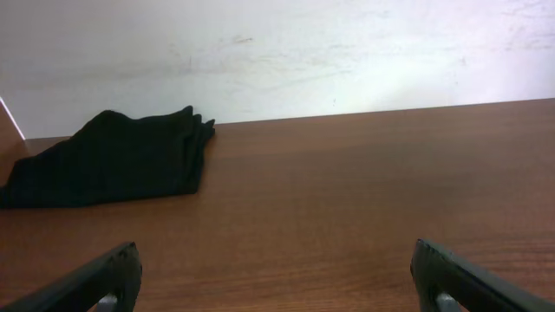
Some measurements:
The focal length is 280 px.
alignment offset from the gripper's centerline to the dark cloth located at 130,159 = 248 millimeters to the left, then 138 millimeters down
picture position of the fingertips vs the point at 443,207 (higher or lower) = lower
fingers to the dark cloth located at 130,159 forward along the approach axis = 348 millimeters
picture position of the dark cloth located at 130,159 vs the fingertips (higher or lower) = higher
